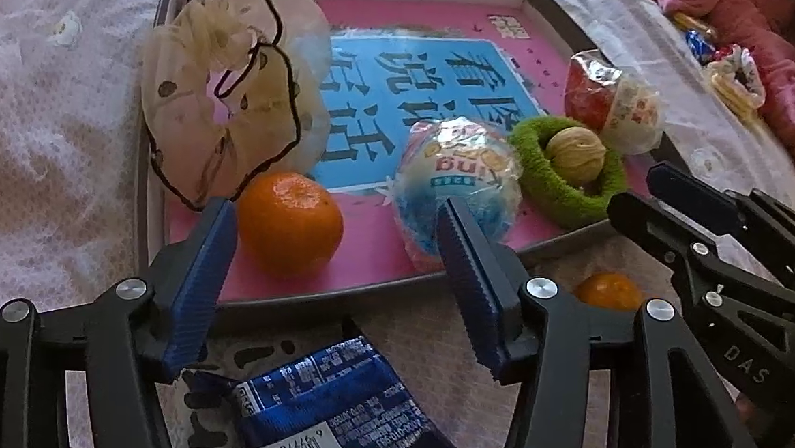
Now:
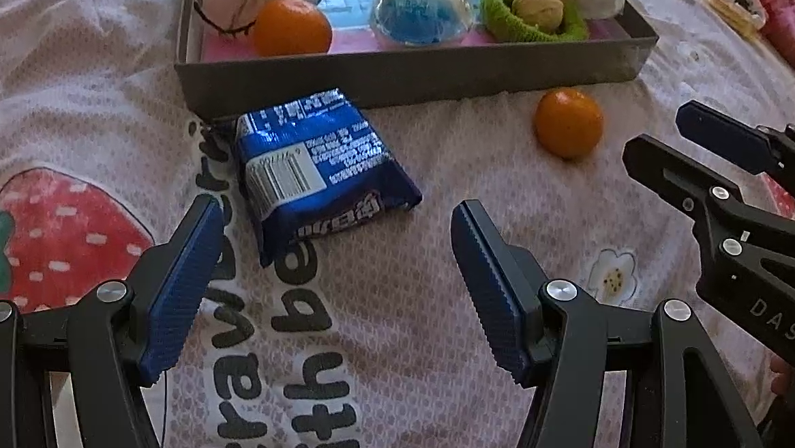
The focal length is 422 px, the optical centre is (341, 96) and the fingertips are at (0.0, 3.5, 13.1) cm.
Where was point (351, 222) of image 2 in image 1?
out of view
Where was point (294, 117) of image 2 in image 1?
[309, 383]
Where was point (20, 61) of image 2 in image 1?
out of view
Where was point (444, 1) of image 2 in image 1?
[499, 198]
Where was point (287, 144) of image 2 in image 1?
[306, 426]
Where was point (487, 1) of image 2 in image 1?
[525, 148]
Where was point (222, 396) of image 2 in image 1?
out of view
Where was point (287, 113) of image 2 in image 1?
[299, 377]
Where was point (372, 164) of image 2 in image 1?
[410, 441]
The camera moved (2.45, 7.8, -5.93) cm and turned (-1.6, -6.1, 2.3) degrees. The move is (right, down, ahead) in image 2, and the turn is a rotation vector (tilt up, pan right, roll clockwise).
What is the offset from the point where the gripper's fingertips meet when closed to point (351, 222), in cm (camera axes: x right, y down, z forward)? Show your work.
In image 1: out of view, so can't triangulate
Estimated depth ≈ 15.8 cm
Right of the camera ≈ 0.4 cm
Down from the camera ≈ 4.9 cm
From the fingertips = (right, down, depth) − fingertips = (0.4, 4.9, 15.8) − (0.0, 3.5, 13.1) = (0.4, 1.4, 2.7) cm
Between the fingers? no
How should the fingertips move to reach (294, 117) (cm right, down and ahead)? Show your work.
In image 1: (309, 383)
Lens distortion: too large to triangulate
Estimated depth ≈ 17.1 cm
Right of the camera = (x − centre x) × depth / focal length = (294 − 341) × 17.1 / 422 = -1.9 cm
Down from the camera = (y − centre y) × depth / focal length = (117 − 96) × 17.1 / 422 = 0.9 cm
From the fingertips = (right, down, depth) − fingertips = (-1.9, 0.9, 17.1) − (0.0, 3.5, 13.1) = (-1.9, -2.6, 4.0) cm
Between the fingers? no
